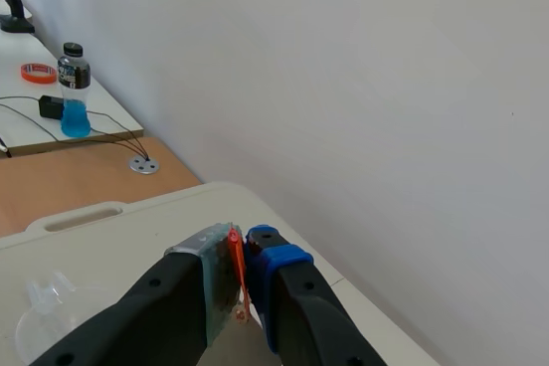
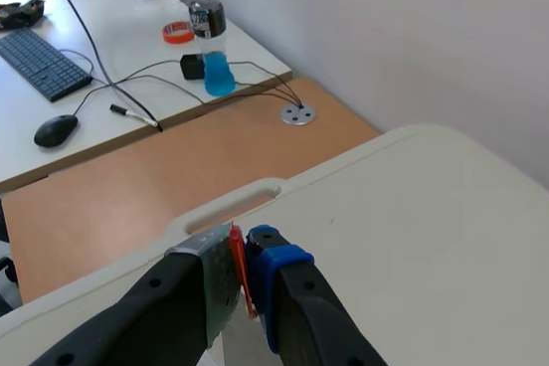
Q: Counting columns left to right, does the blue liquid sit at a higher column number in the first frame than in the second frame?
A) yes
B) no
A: B) no
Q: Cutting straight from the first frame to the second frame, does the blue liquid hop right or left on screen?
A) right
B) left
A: A) right
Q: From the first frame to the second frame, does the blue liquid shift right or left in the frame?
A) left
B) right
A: B) right
